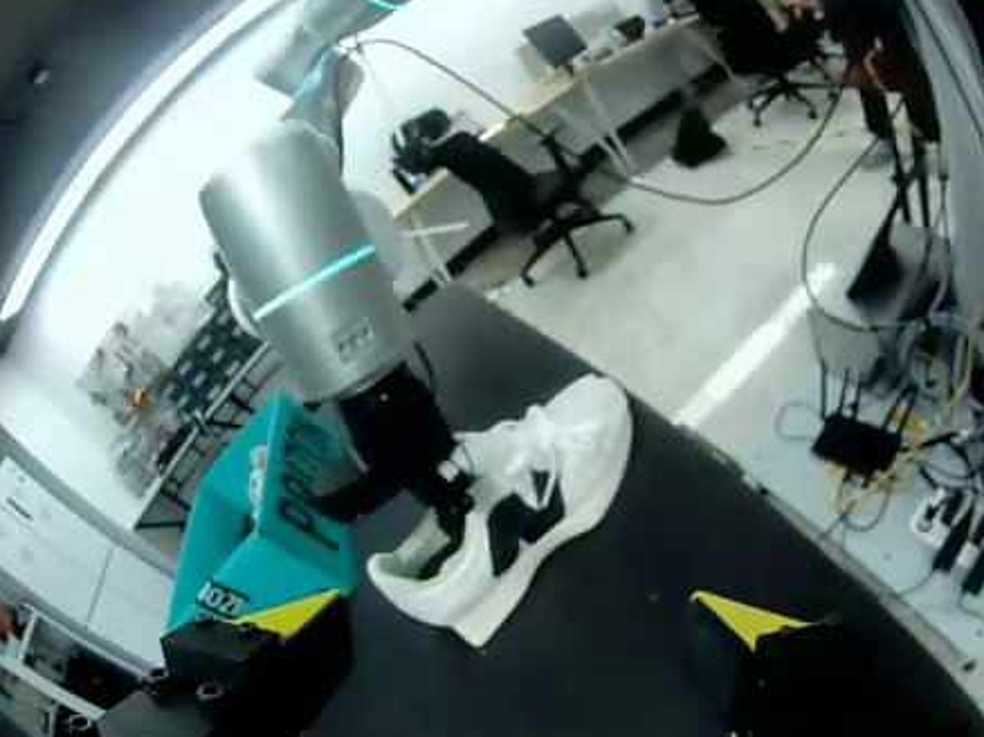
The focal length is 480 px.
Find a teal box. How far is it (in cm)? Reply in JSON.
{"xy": [297, 553], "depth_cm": 50.7}
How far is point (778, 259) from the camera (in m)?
1.576
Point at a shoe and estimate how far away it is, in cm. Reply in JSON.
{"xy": [547, 468], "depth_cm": 40.9}
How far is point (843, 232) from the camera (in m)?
1.432
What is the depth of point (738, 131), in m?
2.414
